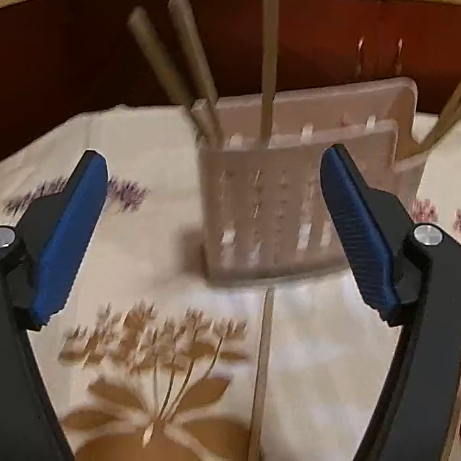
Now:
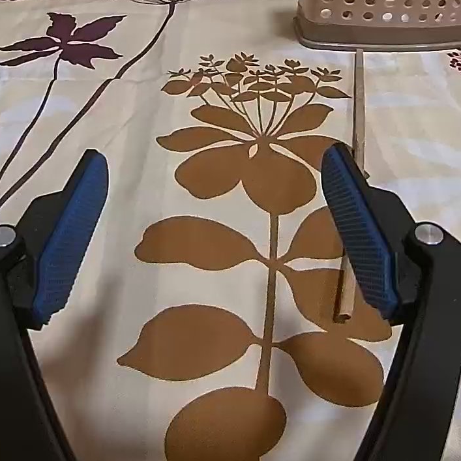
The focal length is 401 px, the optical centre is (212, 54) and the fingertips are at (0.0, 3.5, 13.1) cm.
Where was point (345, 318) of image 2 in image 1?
out of view
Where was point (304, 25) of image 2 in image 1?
[209, 265]
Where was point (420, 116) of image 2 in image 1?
[332, 371]
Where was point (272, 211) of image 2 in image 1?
out of view
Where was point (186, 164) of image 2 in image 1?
[83, 450]
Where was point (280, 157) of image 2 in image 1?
[175, 443]
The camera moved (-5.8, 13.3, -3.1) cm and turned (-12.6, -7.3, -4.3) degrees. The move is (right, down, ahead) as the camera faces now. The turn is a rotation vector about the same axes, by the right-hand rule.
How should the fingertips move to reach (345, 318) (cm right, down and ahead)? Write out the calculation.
Match in image 1: out of view, so can't triangulate
Depth ~ 14.3 cm
Right of the camera ~ 5.9 cm
Down from the camera ~ 11.8 cm
From the fingertips = (right, down, depth) - fingertips = (5.9, 11.8, 14.3) - (0.0, 3.5, 13.1) = (5.9, 8.3, 1.2) cm
Between the fingers? no
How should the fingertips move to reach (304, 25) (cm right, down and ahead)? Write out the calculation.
Match in image 1: (209, 265)
Lens distortion: too large to triangulate
Depth ~ 35.2 cm
Right of the camera = (x - centre x) * depth / focal length = (304 - 212) * 35.2 / 401 = 8.1 cm
Down from the camera = (y - centre y) * depth / focal length = (25 - 54) * 35.2 / 401 = -2.5 cm
From the fingertips = (right, down, depth) - fingertips = (8.1, -2.5, 35.2) - (0.0, 3.5, 13.1) = (8.1, -6.0, 22.1) cm
Between the fingers? no
